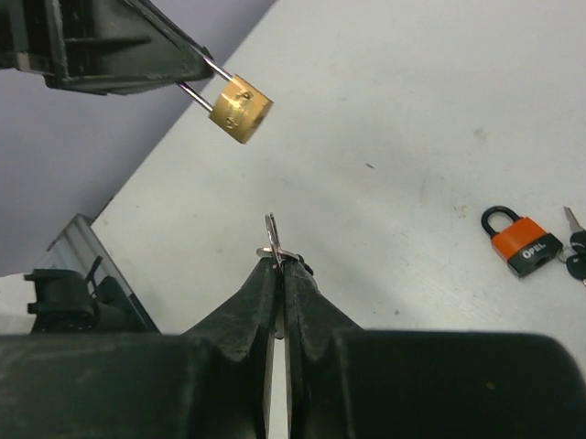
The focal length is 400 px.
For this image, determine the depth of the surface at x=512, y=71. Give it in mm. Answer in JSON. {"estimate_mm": 465}
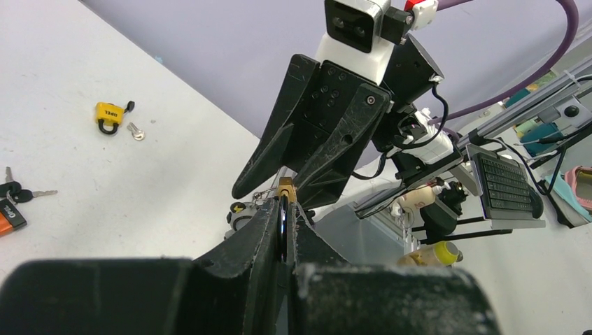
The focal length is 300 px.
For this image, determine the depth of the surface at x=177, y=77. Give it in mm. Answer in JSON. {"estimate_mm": 808}
